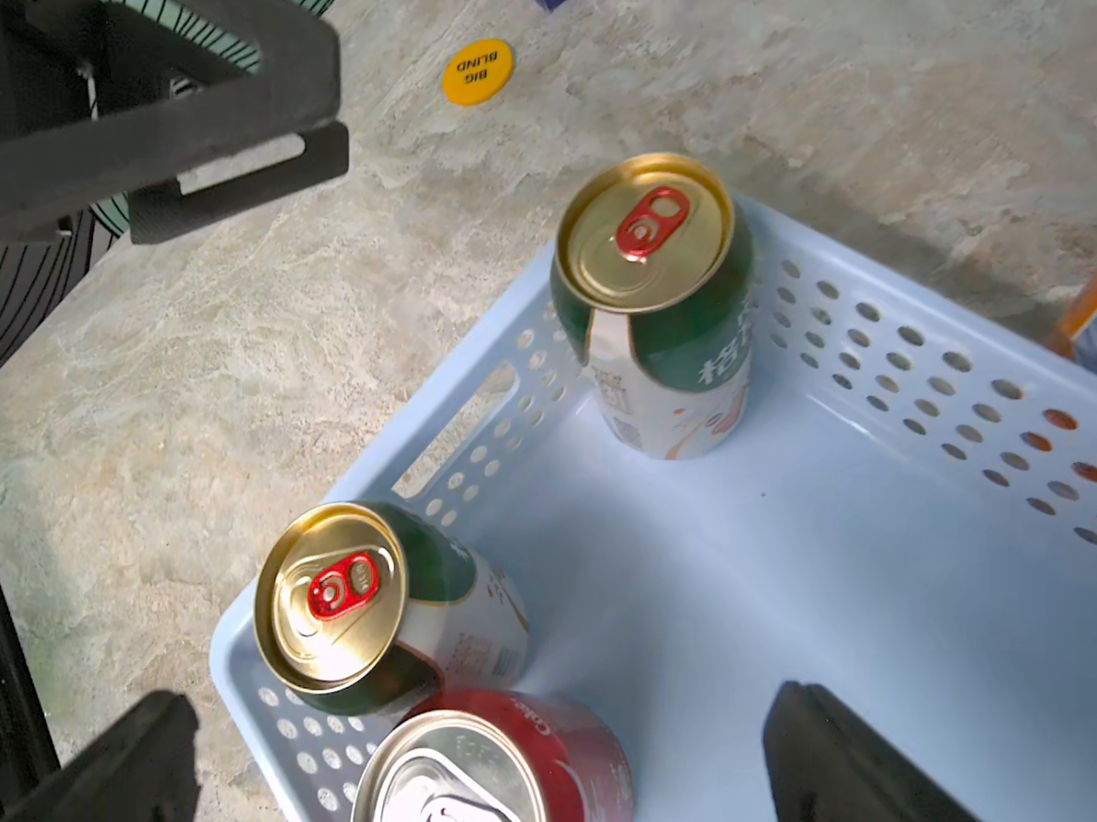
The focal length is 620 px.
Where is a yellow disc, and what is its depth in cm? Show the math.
Position in the image: (480, 70)
Edges: (449, 100), (506, 44)
Apparent size = sqrt((506 - 449)^2 + (100 - 44)^2) = 80 px
Physical size: about 5.6 cm
Depth = focal length * physical size / apparent size = 620 * 5.6 / 80 = 43.4 cm
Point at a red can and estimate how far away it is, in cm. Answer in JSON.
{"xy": [498, 801], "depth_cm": 15.6}
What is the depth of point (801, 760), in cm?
8.5
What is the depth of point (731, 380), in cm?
22.8
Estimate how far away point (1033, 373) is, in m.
0.179
